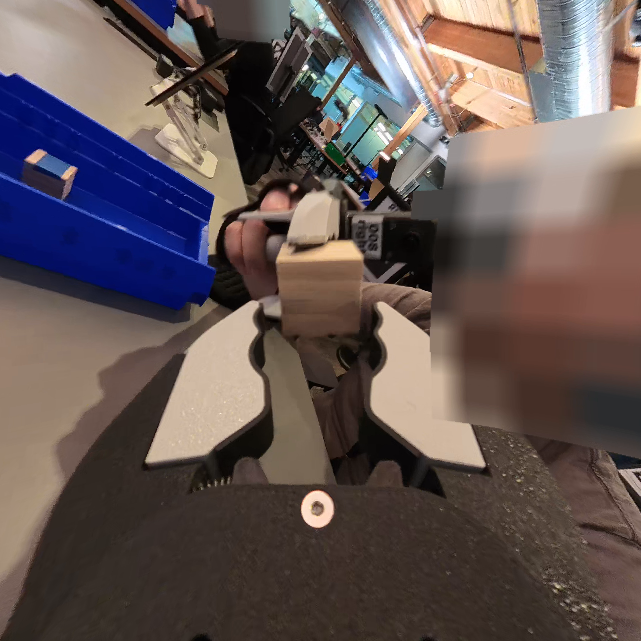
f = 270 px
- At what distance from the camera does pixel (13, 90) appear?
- 32.4 centimetres
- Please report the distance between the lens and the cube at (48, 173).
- 33.9 centimetres
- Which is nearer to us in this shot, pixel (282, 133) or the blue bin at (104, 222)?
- the blue bin at (104, 222)
